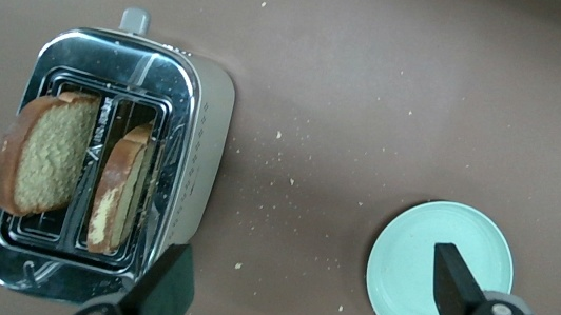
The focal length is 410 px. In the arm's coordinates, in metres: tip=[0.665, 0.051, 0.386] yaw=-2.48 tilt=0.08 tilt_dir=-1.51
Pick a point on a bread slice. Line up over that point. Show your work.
Bread slice: pixel (45, 144)
Going straight down, the gripper lands at: (321, 136)
Offset right in the picture: about -0.230 m
Offset up in the picture: about 0.022 m
Picture right, in the arm's axes = (cos(yaw), sin(yaw)) = (cos(-2.48), sin(-2.48)) = (-0.789, -0.614)
Picture up, in the arm's axes = (-sin(yaw), cos(yaw)) = (0.614, -0.789)
Move = offset right * picture right + offset up * picture up = -0.230 * (-0.789, -0.614) + 0.022 * (0.614, -0.789) = (0.195, 0.124) m
Target = tip + move = (0.665, 0.051) + (0.195, 0.124) = (0.860, 0.175) m
Length of the move = sqrt(0.195^2 + 0.124^2) = 0.231 m
Already lined up (within 0.02 m)? 0.231 >= 0.02, so no
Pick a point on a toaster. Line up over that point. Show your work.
Toaster: pixel (146, 81)
Going straight down, the gripper lands at: (321, 136)
Offset right in the picture: about -0.155 m
Offset up in the picture: about 0.074 m
Picture right, in the arm's axes = (cos(yaw), sin(yaw)) = (cos(-2.48), sin(-2.48)) = (-0.789, -0.614)
Picture up, in the arm's axes = (-sin(yaw), cos(yaw)) = (0.614, -0.789)
Move = offset right * picture right + offset up * picture up = -0.155 * (-0.789, -0.614) + 0.074 * (0.614, -0.789) = (0.168, 0.037) m
Target = tip + move = (0.665, 0.051) + (0.168, 0.037) = (0.833, 0.088) m
Length of the move = sqrt(0.168^2 + 0.037^2) = 0.172 m
Already lined up (within 0.02 m)? 0.172 >= 0.02, so no
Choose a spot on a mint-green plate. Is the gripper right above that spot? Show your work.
Mint-green plate: pixel (399, 274)
Going straight down, the gripper lands at: (321, 136)
Offset right in the picture: about 0.102 m
Offset up in the picture: about -0.192 m
Picture right, in the arm's axes = (cos(yaw), sin(yaw)) = (cos(-2.48), sin(-2.48)) = (-0.789, -0.614)
Picture up, in the arm's axes = (-sin(yaw), cos(yaw)) = (0.614, -0.789)
Move = offset right * picture right + offset up * picture up = 0.102 * (-0.789, -0.614) + (-0.192) * (0.614, -0.789) = (-0.198, 0.089) m
Target = tip + move = (0.665, 0.051) + (-0.198, 0.089) = (0.467, 0.140) m
Length of the move = sqrt((-0.198)^2 + 0.089^2) = 0.217 m
Lined up (within 0.02 m)? 0.217 >= 0.02, so no
